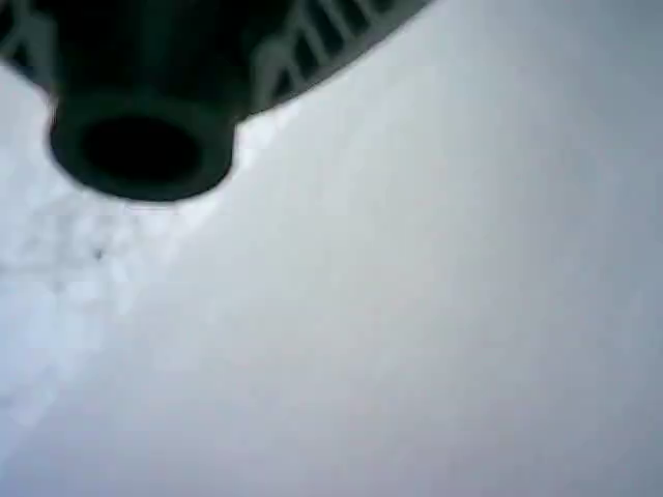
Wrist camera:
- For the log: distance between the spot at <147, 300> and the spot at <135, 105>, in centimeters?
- Estimated: 18.6 cm.
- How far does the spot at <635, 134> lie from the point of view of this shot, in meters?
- About 0.218 m from the camera.
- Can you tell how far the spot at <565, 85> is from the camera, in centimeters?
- It's about 20.9 cm away.
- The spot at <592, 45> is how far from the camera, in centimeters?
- Close to 20.4 cm.
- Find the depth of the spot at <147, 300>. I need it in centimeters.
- Maybe 23.4 cm.
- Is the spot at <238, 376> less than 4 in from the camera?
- No
